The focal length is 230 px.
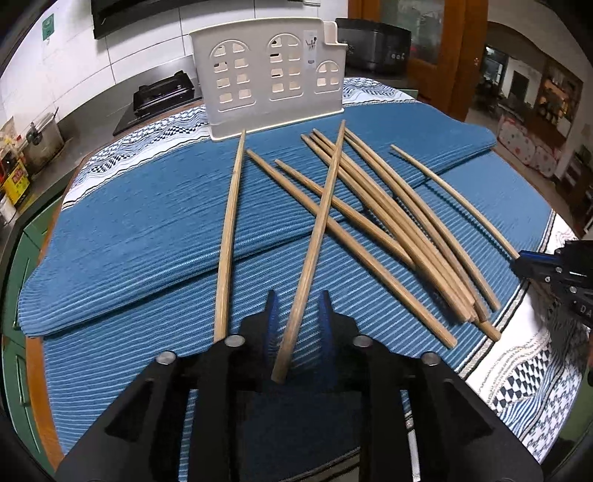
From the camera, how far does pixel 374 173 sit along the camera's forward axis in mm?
199

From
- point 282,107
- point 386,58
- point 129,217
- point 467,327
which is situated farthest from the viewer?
point 386,58

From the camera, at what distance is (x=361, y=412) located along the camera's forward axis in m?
0.050

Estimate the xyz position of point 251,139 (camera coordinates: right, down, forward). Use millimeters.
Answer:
(-55, -115, 242)

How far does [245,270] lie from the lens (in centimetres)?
14.7

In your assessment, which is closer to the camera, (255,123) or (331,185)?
(331,185)

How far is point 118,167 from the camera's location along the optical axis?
0.767 feet

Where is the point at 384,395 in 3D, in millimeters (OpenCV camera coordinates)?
(25, 45, 52)

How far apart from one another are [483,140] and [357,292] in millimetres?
341

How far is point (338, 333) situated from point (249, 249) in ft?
0.278

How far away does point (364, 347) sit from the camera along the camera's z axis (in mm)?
74

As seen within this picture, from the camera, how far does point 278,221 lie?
0.160 meters

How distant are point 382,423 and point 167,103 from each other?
74.7 cm

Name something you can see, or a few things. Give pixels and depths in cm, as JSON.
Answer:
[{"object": "wooden chopstick", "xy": [322, 223], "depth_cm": 15.6}, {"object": "single chopstick", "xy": [232, 223], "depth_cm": 14.6}, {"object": "stove", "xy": [163, 91], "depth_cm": 51.5}, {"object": "holder", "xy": [271, 78], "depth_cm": 21.0}, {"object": "blue mat", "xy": [130, 230], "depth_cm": 16.0}]

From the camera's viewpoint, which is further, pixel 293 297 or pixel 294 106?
pixel 294 106

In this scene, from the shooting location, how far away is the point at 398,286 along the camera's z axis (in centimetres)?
13.0

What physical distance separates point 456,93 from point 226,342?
111.2 cm

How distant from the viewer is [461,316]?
105mm
